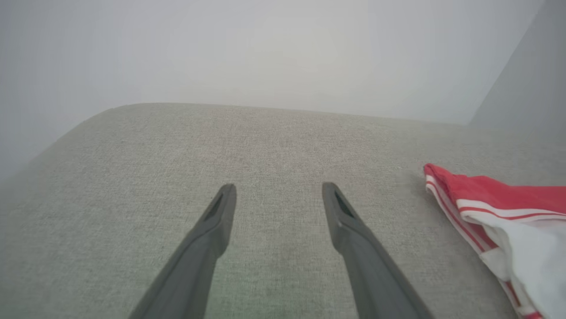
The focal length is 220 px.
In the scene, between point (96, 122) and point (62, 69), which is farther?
point (62, 69)

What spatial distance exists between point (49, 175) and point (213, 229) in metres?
0.271

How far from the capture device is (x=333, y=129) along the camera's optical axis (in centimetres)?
31.7

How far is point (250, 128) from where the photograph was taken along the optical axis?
301mm

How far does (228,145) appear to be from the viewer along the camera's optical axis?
26.2 cm

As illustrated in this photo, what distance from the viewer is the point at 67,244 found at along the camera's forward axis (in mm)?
158

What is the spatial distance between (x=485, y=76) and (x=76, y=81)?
104.6cm

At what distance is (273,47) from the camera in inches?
19.29

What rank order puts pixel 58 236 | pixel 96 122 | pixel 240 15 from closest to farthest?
pixel 58 236, pixel 96 122, pixel 240 15

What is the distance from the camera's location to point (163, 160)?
0.777 feet

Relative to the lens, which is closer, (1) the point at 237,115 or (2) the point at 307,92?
(1) the point at 237,115

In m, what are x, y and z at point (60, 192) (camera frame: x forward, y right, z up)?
(0.201, -0.217, -0.023)

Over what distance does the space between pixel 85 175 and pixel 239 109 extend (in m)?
0.218

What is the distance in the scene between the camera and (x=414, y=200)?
8.20 inches

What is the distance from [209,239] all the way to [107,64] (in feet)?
2.113

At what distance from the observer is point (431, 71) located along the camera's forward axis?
0.527 meters

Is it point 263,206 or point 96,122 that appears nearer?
point 263,206

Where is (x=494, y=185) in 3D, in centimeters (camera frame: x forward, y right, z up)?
(20.9, 21.2, -1.7)

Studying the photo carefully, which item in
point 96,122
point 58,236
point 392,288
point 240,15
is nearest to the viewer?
point 392,288

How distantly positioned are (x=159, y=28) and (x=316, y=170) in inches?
19.33

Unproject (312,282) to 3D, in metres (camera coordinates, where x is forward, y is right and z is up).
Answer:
(0.148, 0.020, -0.078)

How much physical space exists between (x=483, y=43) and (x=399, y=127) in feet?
1.338

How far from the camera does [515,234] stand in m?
0.151
